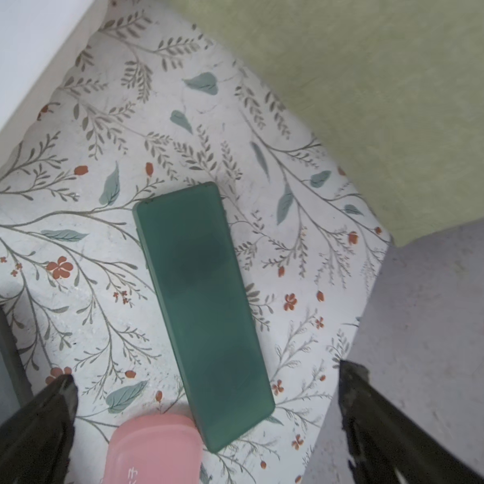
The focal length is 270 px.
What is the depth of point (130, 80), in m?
0.216
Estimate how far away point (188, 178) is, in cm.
23.6
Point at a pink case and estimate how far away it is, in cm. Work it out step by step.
Pixel: (156, 444)
Edge pixels: (108, 449), (202, 449)
Span in pixels = 202 - 108 = 94 px
Physical span ≈ 7.4 cm
Distance = focal length × physical span / span in pixels = 270 × 7.4 / 94 = 21.3 cm
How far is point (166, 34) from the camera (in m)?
0.226
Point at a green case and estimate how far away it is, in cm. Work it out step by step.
Pixel: (183, 229)
Edge pixels: (173, 192), (241, 435)
Span in pixels = √((241 - 173)² + (435 - 192)²) = 252 px
Physical span ≈ 19.8 cm
Distance = focal length × physical span / span in pixels = 270 × 19.8 / 252 = 21.2 cm
